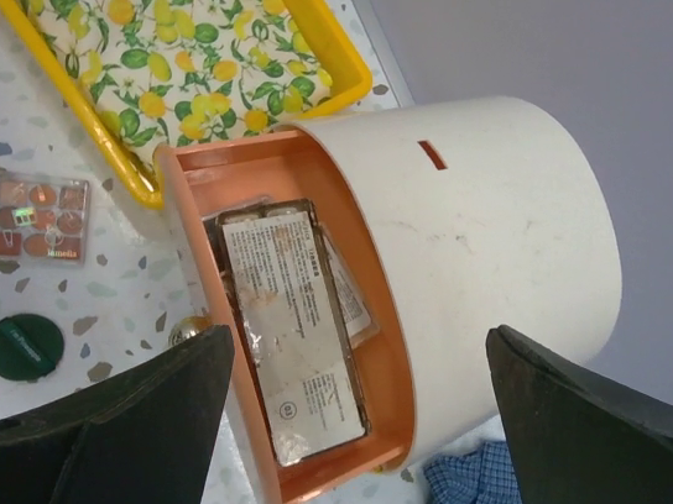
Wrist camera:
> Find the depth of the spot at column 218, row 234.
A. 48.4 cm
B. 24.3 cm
B
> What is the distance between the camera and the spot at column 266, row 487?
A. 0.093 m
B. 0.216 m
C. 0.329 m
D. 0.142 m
B
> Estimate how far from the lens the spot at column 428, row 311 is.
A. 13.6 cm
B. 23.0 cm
B
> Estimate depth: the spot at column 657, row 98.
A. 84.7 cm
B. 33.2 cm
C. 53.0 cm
B
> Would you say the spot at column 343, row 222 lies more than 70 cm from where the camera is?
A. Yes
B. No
B
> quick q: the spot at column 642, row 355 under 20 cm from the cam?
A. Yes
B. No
B
